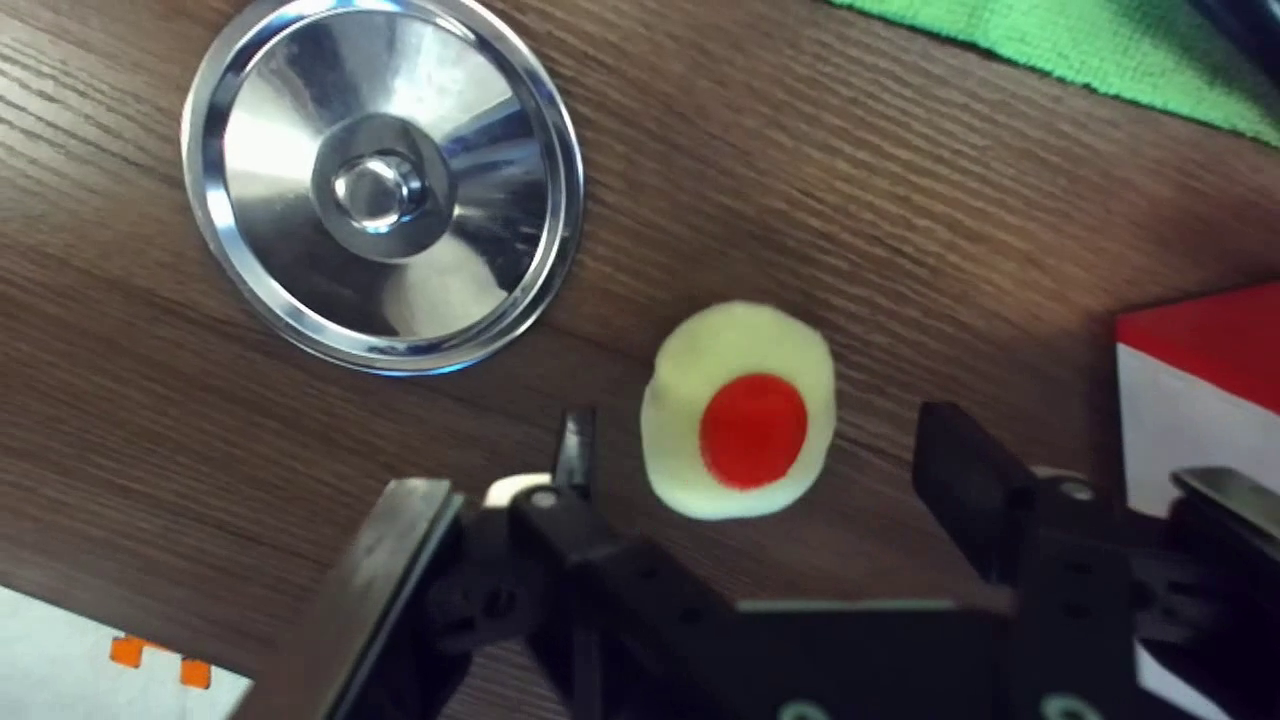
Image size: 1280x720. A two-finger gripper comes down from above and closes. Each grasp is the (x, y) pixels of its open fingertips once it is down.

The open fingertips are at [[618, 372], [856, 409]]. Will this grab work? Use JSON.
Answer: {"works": true}

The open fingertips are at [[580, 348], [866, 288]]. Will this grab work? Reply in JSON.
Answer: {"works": false, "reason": "slips"}

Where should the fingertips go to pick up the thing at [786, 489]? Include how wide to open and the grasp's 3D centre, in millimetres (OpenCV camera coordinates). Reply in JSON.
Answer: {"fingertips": [[599, 427], [876, 381]], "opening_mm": 74, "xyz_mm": [25, 11, 196]}

